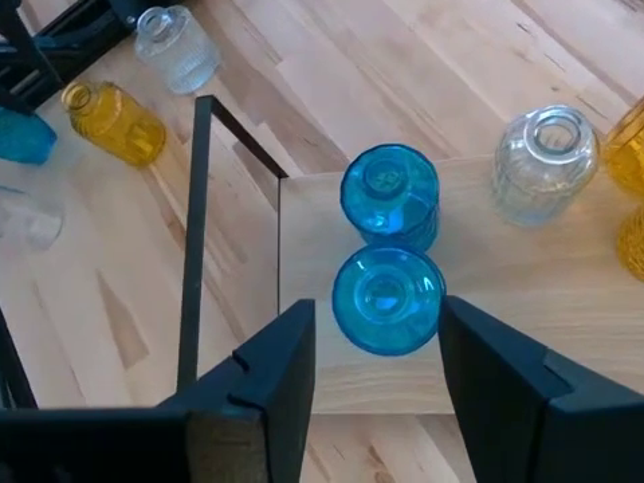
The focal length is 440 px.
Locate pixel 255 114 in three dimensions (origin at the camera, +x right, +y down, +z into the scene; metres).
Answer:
(-0.070, -0.135, 0.468)

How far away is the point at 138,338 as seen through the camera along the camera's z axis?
0.441 m

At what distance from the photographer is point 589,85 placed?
15.07 inches

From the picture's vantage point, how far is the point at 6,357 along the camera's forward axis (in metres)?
0.477

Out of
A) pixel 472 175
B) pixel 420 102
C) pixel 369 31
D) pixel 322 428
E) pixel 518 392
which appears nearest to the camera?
pixel 518 392

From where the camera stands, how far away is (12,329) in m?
0.483

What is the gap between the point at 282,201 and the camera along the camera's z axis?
0.385m

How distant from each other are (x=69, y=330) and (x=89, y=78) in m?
0.304

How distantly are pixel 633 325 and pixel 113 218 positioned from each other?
490 mm

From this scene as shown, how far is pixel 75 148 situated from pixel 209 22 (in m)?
0.216

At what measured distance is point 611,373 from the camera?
0.290 metres

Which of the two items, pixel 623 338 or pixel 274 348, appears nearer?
pixel 274 348

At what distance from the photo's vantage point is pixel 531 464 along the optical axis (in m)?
0.063

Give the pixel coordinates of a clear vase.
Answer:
(548,160)

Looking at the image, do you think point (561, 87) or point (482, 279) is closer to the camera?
point (482, 279)

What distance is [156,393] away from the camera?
0.423 m

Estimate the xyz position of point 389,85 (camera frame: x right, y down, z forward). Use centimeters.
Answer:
(6.8, -15.6, 43.5)

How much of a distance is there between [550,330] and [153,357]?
0.355m
